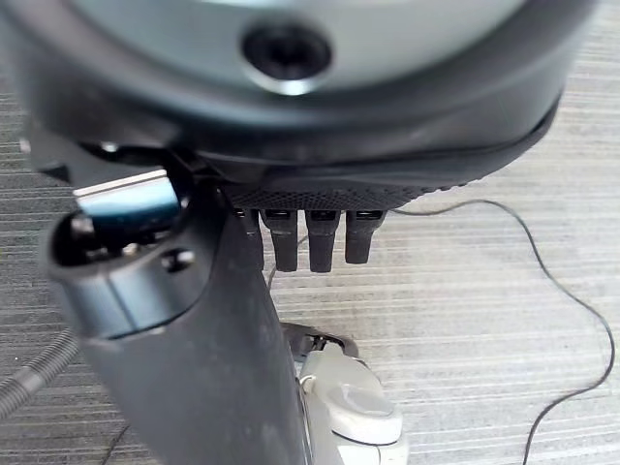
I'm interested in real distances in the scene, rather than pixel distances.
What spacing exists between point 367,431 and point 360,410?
0.068ft

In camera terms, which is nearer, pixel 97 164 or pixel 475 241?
pixel 97 164

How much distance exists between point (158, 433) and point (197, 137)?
2.44 inches

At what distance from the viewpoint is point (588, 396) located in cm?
63.4

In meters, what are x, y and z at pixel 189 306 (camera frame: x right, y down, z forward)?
(-0.022, 0.012, 0.053)

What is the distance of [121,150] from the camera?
0.178 ft

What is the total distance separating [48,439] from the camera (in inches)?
22.82

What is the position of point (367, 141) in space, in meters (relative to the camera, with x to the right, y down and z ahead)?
(0.012, -0.021, 0.060)

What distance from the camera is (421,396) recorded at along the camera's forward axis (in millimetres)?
621

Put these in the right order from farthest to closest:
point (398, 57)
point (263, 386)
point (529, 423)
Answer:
point (529, 423) → point (263, 386) → point (398, 57)

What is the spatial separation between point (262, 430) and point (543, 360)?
81.1 centimetres

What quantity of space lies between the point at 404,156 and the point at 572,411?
878 mm

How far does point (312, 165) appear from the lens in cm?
6.5

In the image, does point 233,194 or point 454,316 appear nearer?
point 233,194

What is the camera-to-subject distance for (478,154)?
0.218ft

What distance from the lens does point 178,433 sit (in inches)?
2.50

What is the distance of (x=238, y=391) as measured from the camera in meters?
0.065
